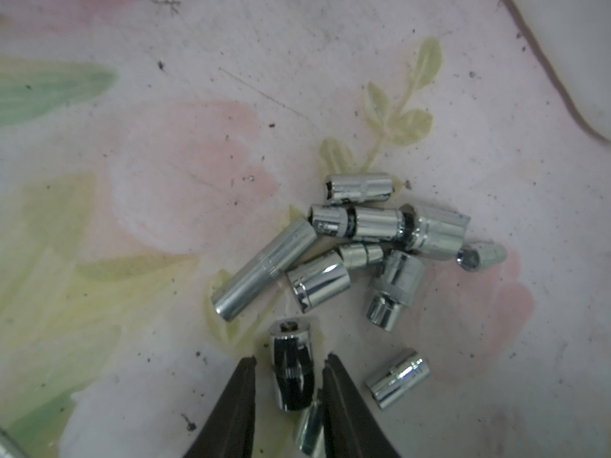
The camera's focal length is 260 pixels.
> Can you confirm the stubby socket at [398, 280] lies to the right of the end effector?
yes
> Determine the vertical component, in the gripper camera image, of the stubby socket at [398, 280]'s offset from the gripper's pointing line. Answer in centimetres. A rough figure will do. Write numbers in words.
two centimetres up
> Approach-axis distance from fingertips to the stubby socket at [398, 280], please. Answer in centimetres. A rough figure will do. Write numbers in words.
two centimetres
